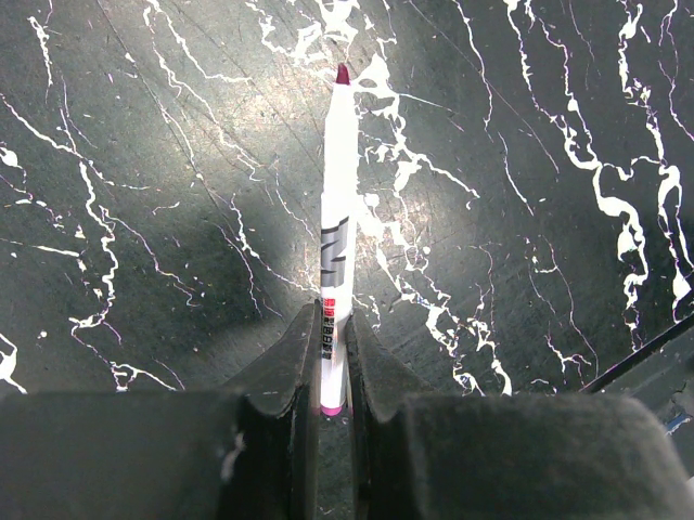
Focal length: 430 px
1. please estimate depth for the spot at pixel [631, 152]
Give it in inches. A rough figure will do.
10
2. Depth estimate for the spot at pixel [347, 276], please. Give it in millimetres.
127
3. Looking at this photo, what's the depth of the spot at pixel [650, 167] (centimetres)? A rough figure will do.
27
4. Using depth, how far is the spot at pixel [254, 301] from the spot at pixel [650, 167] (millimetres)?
260
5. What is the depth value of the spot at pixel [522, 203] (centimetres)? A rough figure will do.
25
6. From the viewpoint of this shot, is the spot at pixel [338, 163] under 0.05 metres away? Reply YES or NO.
NO.
